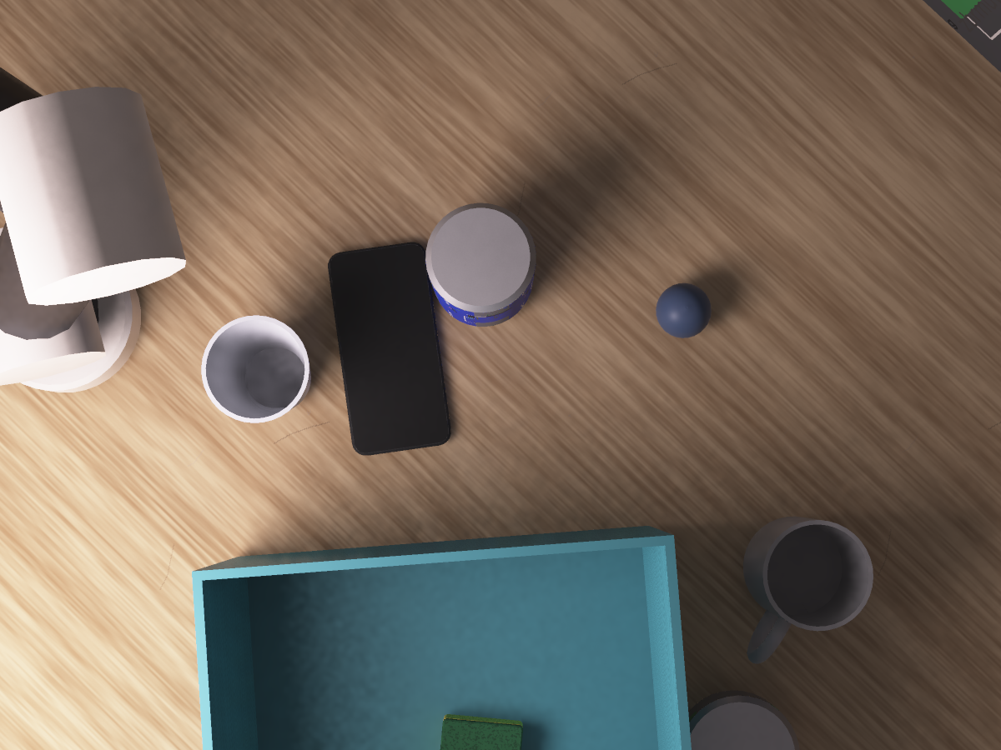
[request] From the camera's point of view, is the mug at (804, 579) more than 200 centimetres away? Return a boolean.
[reply] false
[request] Could you check if the cup at (255, 369) is closer to the camera than 300 centimetres? Return a boolean.
[reply] true
[request] Depth of the phone at (389, 349) from the viewer in centimetres? No need to be exact. Don't use digits.
[reply] one hundred fourteen centimetres
